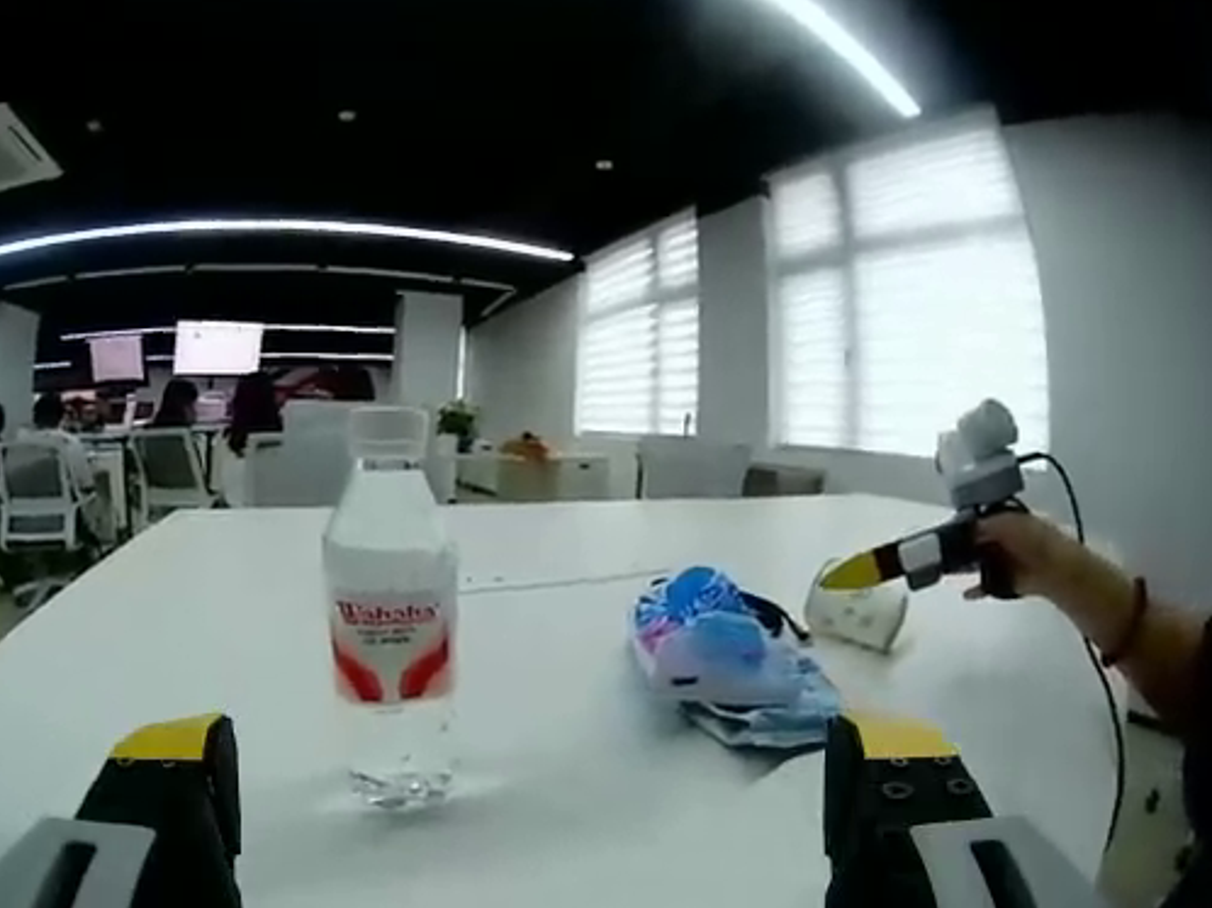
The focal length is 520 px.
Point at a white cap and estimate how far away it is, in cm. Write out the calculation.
Pixel: (383, 432)
Edge pixels: (349, 433), (427, 433)
Size in pixels = 427 - 349 = 78 px
Real size ≈ 3.0 cm
Depth = focal length * real size / size in pixels = 520 * 3.0 / 78 = 20.0 cm
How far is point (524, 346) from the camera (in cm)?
588.9
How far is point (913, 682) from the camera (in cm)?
30.4
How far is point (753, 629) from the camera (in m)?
0.276
